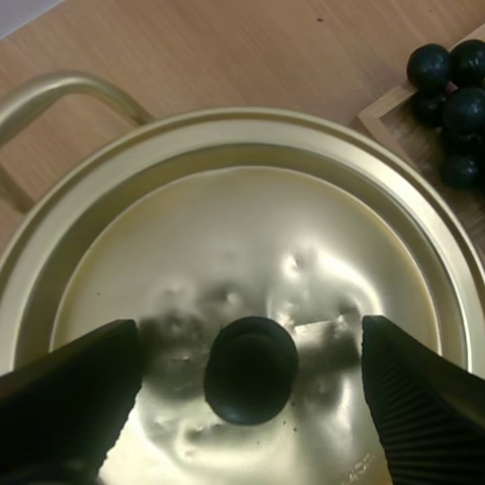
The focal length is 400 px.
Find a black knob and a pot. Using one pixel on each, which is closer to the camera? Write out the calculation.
Black knob: pixel (251, 369), depth: about 10.1 cm
Pot: pixel (374, 237), depth: about 14.0 cm
Comparison: 10.1 < 14.0
Answer: black knob
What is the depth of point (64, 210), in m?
0.13
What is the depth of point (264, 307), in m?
0.13
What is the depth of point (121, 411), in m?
0.11
